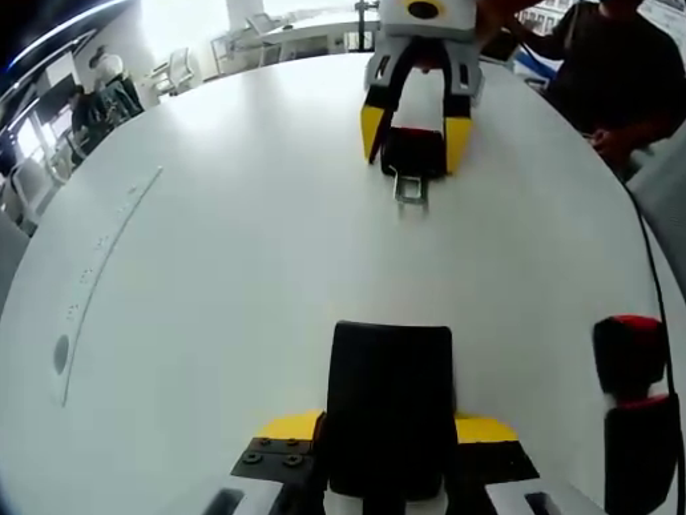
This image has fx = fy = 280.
Operator: Is the gap between the camera and point (311,220) smaller than 10 cm? Return a boolean.
Robot: False
Operator: Is point (192,83) nearer to the point the photo was taken from than point (590,329)? Return a boolean.
Robot: False
Operator: Would point (305,407) be more than 7.1 cm from the camera in this shot? Return a boolean.
Robot: True
Operator: Depth to point (556,403), please. Reply in plain English.
Robot: About 10.4 cm.
Operator: If I drew a straight line from point (192,83) to point (311,220), how long would it be? Reply in plain English.
Robot: It's about 407.2 cm.
